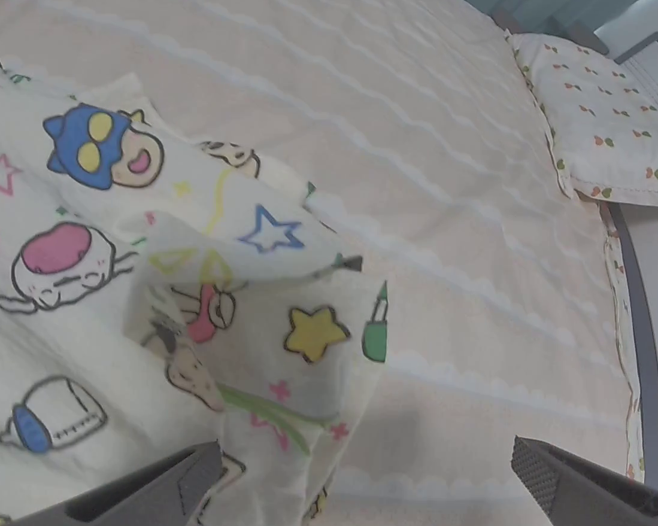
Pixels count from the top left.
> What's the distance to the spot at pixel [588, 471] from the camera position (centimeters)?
approx. 4.8 cm
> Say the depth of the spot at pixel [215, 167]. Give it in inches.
approx. 5.2 in
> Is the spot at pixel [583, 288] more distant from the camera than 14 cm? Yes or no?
yes
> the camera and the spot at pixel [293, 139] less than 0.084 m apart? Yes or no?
no
